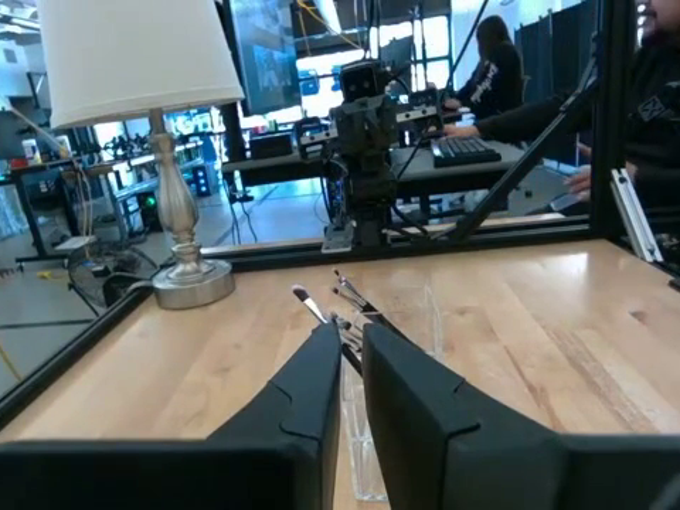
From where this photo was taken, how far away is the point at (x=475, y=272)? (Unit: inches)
Roughly 26.8 inches from the viewpoint.
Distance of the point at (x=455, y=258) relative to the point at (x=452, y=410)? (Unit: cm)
Approximately 69.7 centimetres.
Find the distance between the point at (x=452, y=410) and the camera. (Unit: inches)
2.6 inches from the camera.
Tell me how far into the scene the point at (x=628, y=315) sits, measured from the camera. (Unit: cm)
Roughly 51.6 centimetres.
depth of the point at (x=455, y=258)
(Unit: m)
Close to 0.742 metres.
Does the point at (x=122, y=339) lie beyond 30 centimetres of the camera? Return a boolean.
True
